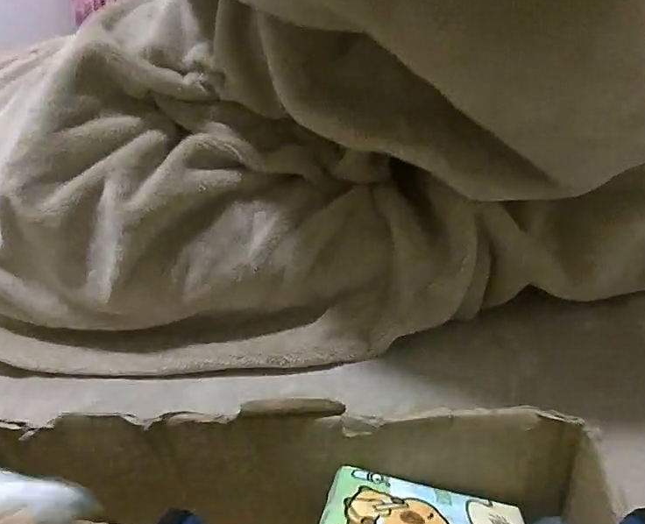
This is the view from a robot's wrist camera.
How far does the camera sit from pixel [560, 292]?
28.0 cm from the camera.
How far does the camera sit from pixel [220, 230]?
29.1 cm from the camera.
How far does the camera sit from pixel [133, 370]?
31.3 cm from the camera.
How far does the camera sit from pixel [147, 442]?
18.3 cm from the camera.
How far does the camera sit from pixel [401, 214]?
29.2 cm from the camera.
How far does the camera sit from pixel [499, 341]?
28.5 cm from the camera.
